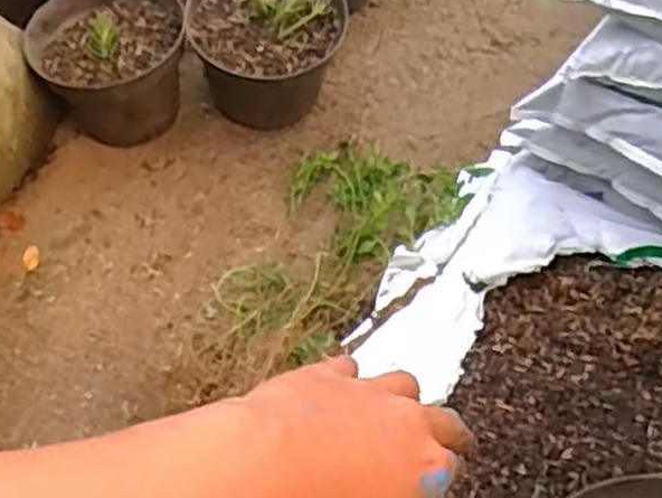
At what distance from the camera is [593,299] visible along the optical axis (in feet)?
2.266

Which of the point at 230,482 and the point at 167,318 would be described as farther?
the point at 167,318

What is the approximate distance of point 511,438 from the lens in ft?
2.010

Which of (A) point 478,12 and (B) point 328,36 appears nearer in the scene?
(B) point 328,36

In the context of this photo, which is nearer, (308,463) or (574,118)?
(308,463)

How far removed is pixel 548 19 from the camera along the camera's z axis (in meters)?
0.931

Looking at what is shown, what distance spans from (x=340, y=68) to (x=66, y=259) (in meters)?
0.340

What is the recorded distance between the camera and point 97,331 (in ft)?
2.446

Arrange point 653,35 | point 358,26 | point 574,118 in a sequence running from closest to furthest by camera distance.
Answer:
point 653,35 → point 574,118 → point 358,26

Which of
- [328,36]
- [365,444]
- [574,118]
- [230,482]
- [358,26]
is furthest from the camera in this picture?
[358,26]

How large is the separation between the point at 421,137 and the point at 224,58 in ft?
0.708

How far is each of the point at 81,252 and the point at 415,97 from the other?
14.41 inches

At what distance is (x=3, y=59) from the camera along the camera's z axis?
0.720 metres

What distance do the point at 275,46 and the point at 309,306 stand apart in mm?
243

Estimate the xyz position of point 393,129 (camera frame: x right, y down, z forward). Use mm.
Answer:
(62, -119, 858)

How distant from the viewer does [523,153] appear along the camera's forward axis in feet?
2.647

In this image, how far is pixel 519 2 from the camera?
944mm

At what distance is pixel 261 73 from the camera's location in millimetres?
763

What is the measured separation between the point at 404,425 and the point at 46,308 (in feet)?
1.550

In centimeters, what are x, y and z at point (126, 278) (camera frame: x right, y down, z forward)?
(-18.4, 2.6, 77.0)

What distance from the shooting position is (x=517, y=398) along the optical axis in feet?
2.082

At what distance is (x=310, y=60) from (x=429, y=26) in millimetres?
199

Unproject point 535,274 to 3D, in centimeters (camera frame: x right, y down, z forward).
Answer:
(16.6, 2.1, 71.0)
